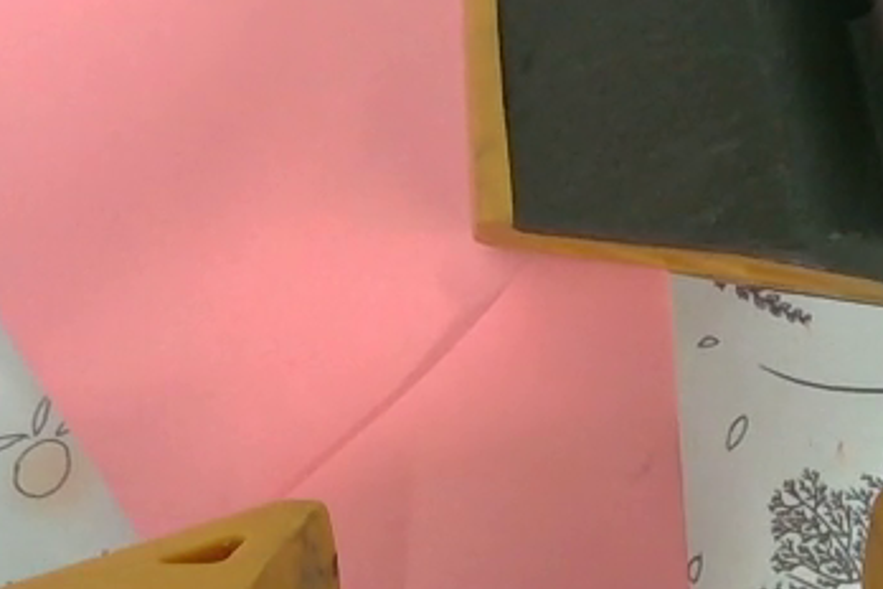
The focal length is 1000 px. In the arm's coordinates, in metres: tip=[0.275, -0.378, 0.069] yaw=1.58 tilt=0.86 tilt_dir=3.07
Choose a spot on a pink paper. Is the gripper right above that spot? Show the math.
Pink paper: at (508, 542)
Spot straight below the gripper: (569, 570)
Gap right in the image ≈ -0.009 m
Gap up in the image ≈ 0.004 m
Image right, in the arm's axes = (cos(yaw), sin(yaw)) = (cos(1.58), sin(1.58)) = (-0.009, 1.000)
Image up, in the arm's axes = (-sin(yaw), cos(yaw)) = (-1.000, -0.009)
Move = gap right × image right + gap up × image up = -0.009 × (-0.009, 1.000) + 0.004 × (-1.000, -0.009) = (-0.004, -0.009) m
New position = tip + move = (0.275, -0.378) + (-0.004, -0.009) = (0.271, -0.387) m
Distance to move = √((-0.004)² + (-0.009)²) = 0.010 m
Lined up (within 0.02 m)? 0.010 < 0.02, so yes
